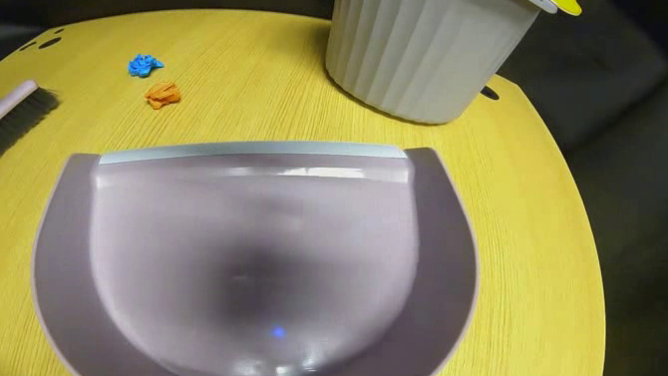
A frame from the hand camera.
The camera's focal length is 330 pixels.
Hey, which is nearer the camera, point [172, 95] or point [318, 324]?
point [318, 324]
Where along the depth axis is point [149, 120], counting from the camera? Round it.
28 cm
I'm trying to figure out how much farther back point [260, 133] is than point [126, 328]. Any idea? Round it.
17 cm
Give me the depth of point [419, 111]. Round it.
31 cm
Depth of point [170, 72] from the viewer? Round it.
34 cm
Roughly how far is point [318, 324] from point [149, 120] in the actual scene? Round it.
27 cm
